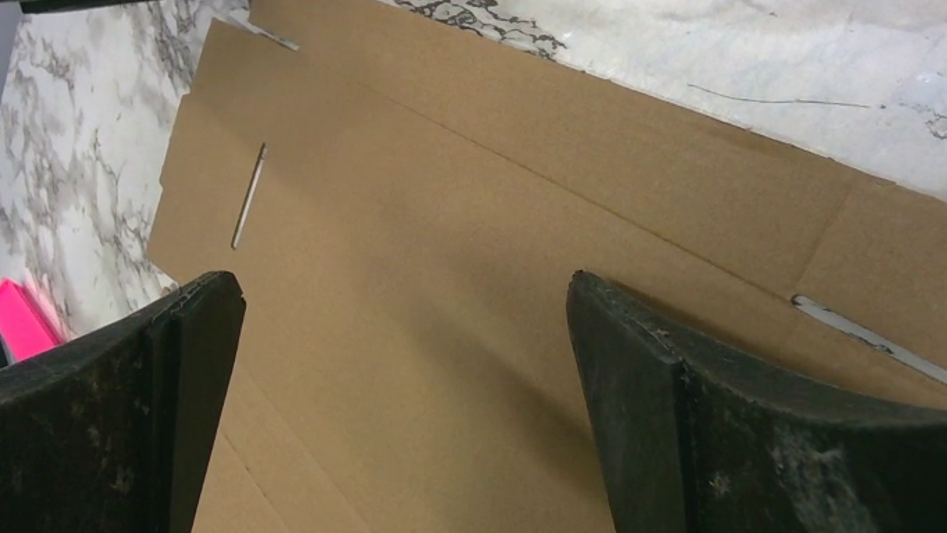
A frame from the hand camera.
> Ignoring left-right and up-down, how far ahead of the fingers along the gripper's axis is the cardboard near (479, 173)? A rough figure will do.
4 cm along the approach axis.
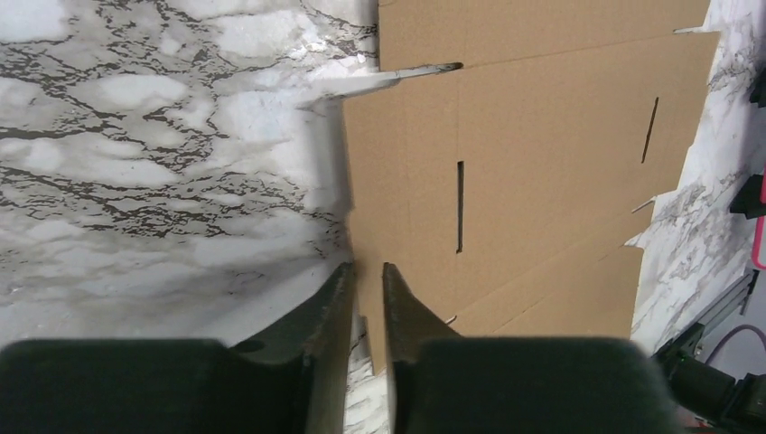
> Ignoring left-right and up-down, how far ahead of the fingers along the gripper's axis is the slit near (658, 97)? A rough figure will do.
17 cm along the approach axis.
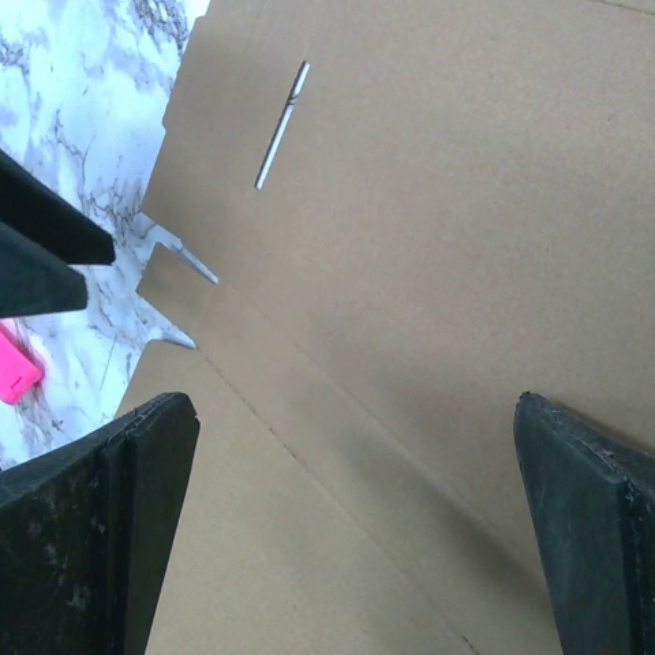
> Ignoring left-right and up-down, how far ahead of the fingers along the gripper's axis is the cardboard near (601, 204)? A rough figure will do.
4 cm along the approach axis.
